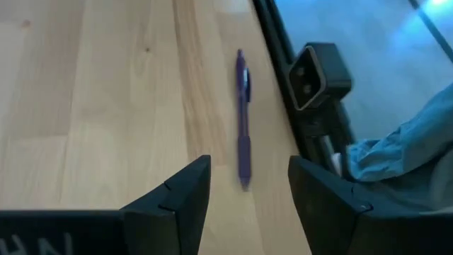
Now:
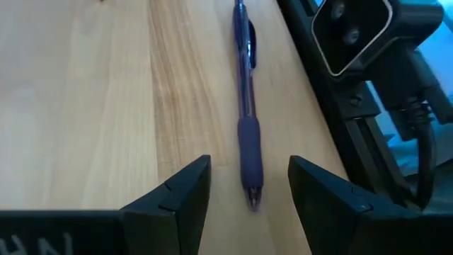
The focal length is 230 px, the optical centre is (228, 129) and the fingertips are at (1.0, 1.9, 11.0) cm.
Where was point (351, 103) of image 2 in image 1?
[309, 127]
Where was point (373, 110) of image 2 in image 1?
[322, 132]
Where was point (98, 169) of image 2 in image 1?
[152, 170]
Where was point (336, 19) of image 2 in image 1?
[300, 75]
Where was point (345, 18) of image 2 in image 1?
[304, 78]
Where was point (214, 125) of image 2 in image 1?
[222, 140]
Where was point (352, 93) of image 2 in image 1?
[310, 121]
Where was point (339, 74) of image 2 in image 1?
[301, 110]
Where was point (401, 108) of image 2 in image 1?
[332, 133]
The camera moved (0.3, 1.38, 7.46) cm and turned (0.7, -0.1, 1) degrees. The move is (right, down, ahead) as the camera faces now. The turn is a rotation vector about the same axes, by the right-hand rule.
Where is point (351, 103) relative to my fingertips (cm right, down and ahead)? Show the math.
In image 1: (309, 127)
Lens distortion: small
With the camera's turn undone = (309, 127) rotated by (-0.7, 0.1, -1) degrees = (309, 128)
Shift in x = 309 − 351 = -42 px
Pixels from centre = 309 − 228 = 81 px
Depth = (focal length × move right − pixels from centre × move ahead) ÷ shift = (230 × 0.3 − 81 × 7.46) ÷ (-42) = (69 − 604.26) ÷ (-42) = -535.26 ÷ (-42) = 12.7 cm
Right of the camera = (x − centre x) × depth ÷ focal length = (351 − 228) × 12.7 ÷ 230 = 6.8 cm
Down from the camera = (y − centre y) × depth ÷ focal length = (103 − 129) × 12.7 ÷ 230 = -1.4 cm
From the fingertips = (right, down, depth) − fingertips = (6.8, -1.4, 12.7) − (1.0, 1.9, 11.0) = (5.8, -3.3, 1.7) cm
Between the fingers? no
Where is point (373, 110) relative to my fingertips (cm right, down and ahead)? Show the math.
In image 1: (322, 132)
Lens distortion: small
With the camera's turn undone = (322, 132) rotated by (-0.7, 0.1, -1) degrees = (323, 133)
Shift in x = 323 − 373 = -50 px
Pixels from centre = 323 − 228 = 95 px
Depth = (focal length × move right − pixels from centre × move ahead) ÷ shift = (230 × 0.3 − 95 × 7.46) ÷ (-50) = (69 − 708.7) ÷ (-50) = -639.7 ÷ (-50) = 12.8 cm
Right of the camera = (x − centre x) × depth ÷ focal length = (373 − 228) × 12.8 ÷ 230 = 8.1 cm
Down from the camera = (y − centre y) × depth ÷ focal length = (110 − 129) × 12.8 ÷ 230 = -1.1 cm
From the fingertips = (right, down, depth) − fingertips = (8.1, -1.1, 12.8) − (1.0, 1.9, 11.0) = (7.1, -3.0, 1.8) cm
Between the fingers? no
